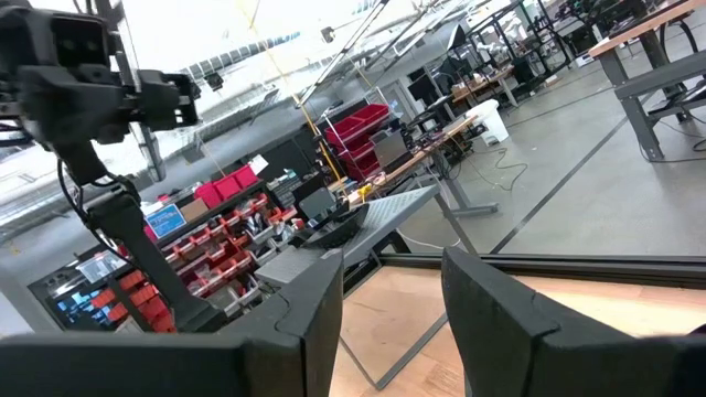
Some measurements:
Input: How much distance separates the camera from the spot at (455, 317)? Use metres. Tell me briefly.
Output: It's roughly 0.09 m from the lens.
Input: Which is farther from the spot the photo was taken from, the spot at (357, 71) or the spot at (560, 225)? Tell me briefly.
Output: The spot at (357, 71).
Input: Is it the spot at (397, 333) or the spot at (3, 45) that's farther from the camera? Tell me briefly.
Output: The spot at (397, 333) is the more distant one.
